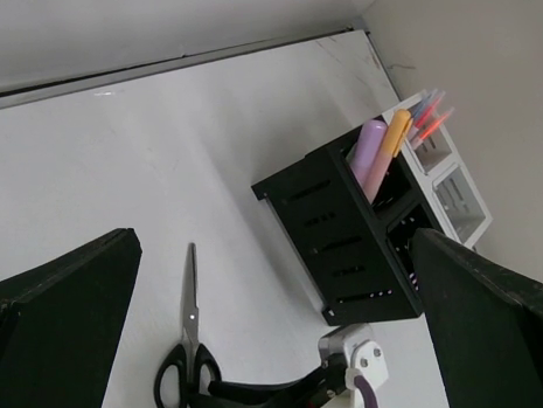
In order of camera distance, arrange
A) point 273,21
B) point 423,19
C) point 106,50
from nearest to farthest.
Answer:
point 106,50 → point 273,21 → point 423,19

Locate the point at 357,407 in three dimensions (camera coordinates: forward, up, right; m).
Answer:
(0.301, -0.133, 0.057)

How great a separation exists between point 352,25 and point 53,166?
57.9 cm

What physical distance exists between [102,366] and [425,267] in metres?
0.097

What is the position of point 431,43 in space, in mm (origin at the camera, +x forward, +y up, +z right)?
(706, 255, 255)

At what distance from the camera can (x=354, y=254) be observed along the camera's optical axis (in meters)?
0.455

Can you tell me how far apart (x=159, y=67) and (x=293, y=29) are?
0.258m

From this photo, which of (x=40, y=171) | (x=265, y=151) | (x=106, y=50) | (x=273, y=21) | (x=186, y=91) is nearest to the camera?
(x=40, y=171)

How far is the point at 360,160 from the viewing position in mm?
443

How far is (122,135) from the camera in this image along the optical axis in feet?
1.477

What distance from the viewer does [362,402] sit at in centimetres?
30.0

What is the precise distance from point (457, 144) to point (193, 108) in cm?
45.7

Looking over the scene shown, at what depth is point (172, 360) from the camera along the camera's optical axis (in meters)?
0.418

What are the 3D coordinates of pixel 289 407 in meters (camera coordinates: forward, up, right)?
(0.323, -0.142, 0.012)

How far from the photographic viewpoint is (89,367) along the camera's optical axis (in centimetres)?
11.8

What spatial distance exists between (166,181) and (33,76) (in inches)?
6.16

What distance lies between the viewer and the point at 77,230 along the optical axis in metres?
0.403

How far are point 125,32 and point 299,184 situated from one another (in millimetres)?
228

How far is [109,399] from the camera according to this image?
1.258 ft

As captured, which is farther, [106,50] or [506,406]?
[106,50]

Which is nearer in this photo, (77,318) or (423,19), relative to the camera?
(77,318)

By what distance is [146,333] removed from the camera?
16.30 inches

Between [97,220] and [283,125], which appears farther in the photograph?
[283,125]
